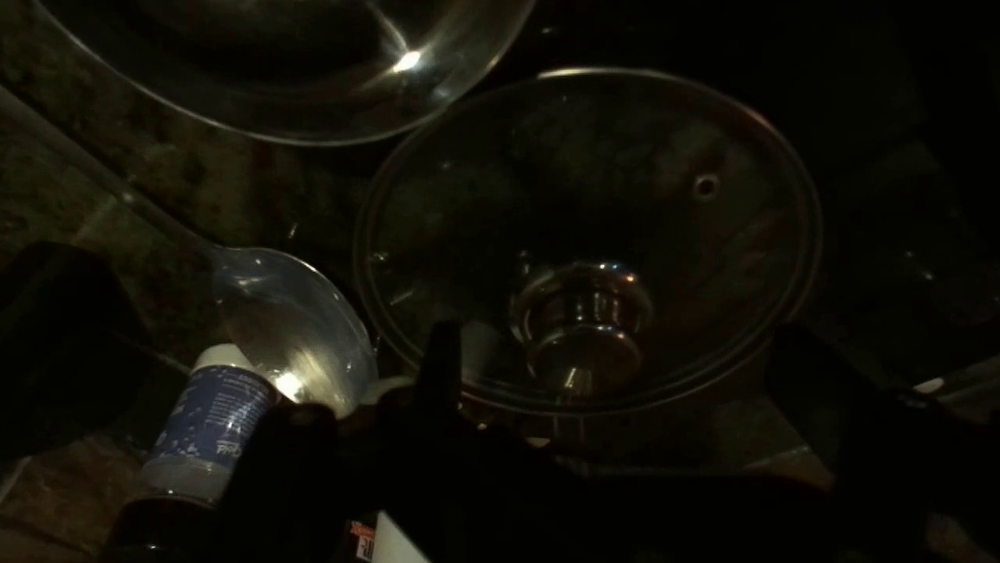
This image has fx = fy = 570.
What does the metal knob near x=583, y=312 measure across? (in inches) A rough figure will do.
2 inches
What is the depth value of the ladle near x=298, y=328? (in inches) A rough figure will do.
10 inches
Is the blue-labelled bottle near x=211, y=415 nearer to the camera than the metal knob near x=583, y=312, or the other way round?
The metal knob
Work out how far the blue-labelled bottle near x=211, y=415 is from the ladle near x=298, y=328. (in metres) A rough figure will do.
0.06 metres
